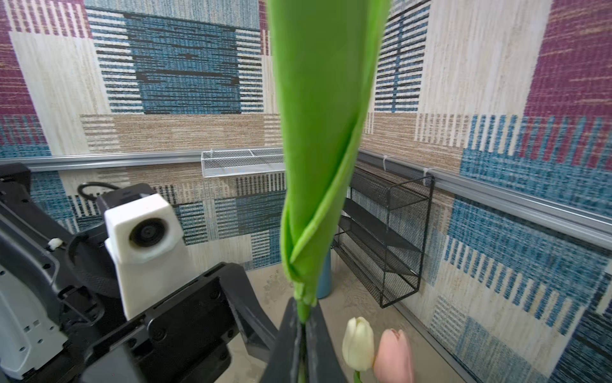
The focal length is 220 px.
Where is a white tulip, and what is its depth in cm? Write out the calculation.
Position in the image: (358, 343)
Edge pixels: (342, 349), (374, 349)
Size in the image = 374 - 342 = 32 px
True size ≈ 3.1 cm
Distance from the camera = focal length * true size / size in the image = 220 * 3.1 / 32 = 21.3 cm
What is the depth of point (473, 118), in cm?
41.2
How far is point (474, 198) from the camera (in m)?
0.39
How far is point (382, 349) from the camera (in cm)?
20.7
